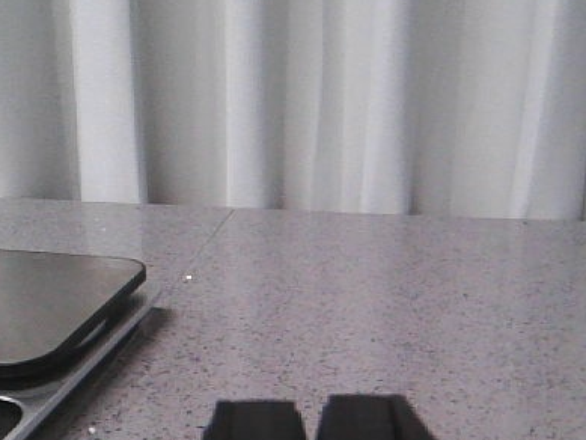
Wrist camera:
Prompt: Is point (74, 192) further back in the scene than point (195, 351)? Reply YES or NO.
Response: YES

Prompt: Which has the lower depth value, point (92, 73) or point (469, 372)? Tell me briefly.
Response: The closer one is point (469, 372).

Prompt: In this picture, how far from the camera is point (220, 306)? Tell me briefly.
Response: 48.7 cm, roughly.

